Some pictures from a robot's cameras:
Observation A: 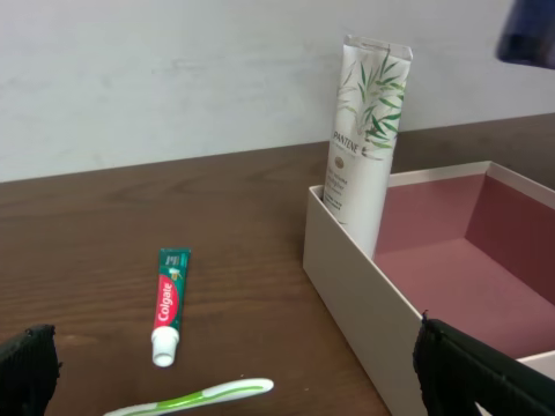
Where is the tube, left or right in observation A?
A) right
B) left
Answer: A
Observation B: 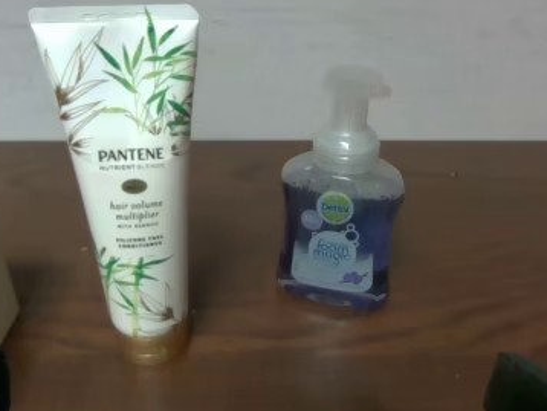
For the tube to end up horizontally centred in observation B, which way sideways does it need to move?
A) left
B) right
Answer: B
